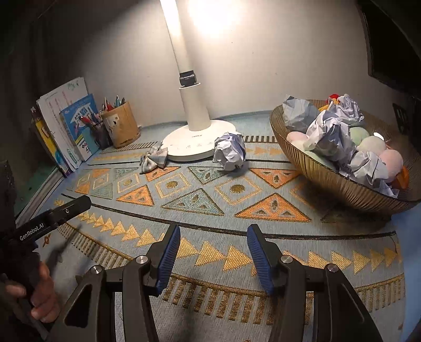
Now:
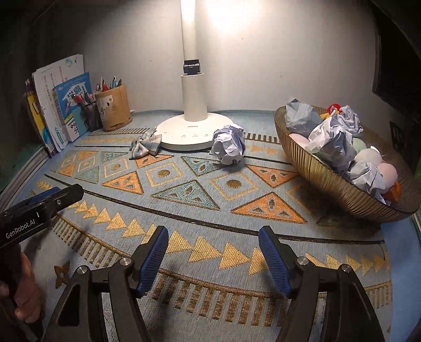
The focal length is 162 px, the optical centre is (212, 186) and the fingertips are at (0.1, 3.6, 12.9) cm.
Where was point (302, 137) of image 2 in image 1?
[302, 134]
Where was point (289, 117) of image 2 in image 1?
[286, 115]
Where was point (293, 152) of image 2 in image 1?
[288, 152]
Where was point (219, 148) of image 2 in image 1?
[220, 155]
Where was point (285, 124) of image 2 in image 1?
[283, 123]
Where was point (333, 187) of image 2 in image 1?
[330, 183]
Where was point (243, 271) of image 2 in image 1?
[246, 272]
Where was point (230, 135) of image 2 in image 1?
[229, 142]
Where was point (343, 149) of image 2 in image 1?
[340, 142]
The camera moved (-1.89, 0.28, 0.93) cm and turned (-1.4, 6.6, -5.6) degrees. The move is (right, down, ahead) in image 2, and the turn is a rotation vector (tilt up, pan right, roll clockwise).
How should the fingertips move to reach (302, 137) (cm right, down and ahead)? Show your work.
Match in image 1: (302, 134)
Lens distortion: noticeable, but triangulation still works here
Corrected for the turn = (302, 134) rotated by (1.4, -6.6, 5.6) degrees = (284, 140)
Shift in x = 284 - 302 = -18 px
Pixels from centre = 284 - 212 = 72 px
Depth = (focal length * move right - pixels from centre * move ahead) / shift = (162 * (-1.89) - 72 * 0.93) / (-18) = (-306.18 - 66.96) / (-18) = -373.14 / (-18) = 20.7 cm
Right of the camera ~ 13.5 cm
Down from the camera ~ -7.3 cm
From the fingertips = (right, down, depth) - fingertips = (13.5, -7.3, 20.7) - (0.1, 3.6, 12.9) = (13.4, -10.9, 7.8) cm
Would closing now pinch that exact spot? no
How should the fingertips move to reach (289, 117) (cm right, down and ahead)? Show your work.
Match in image 1: (286, 115)
Lens distortion: noticeable, but triangulation still works here
Corrected for the turn = (286, 115) rotated by (1.4, -6.6, 5.6) degrees = (272, 120)
Shift in x = 272 - 289 = -17 px
Pixels from centre = 272 - 212 = 60 px
Depth = (focal length * move right - pixels from centre * move ahead) / shift = (162 * (-1.89) - 60 * 0.93) / (-17) = (-306.18 - 55.8) / (-17) = -361.98 / (-17) = 21.3 cm
Right of the camera ~ 11.9 cm
Down from the camera ~ -10.6 cm
From the fingertips = (right, down, depth) - fingertips = (11.9, -10.6, 21.3) - (0.1, 3.6, 12.9) = (11.8, -14.2, 8.4) cm
Would closing now pinch that exact spot? no
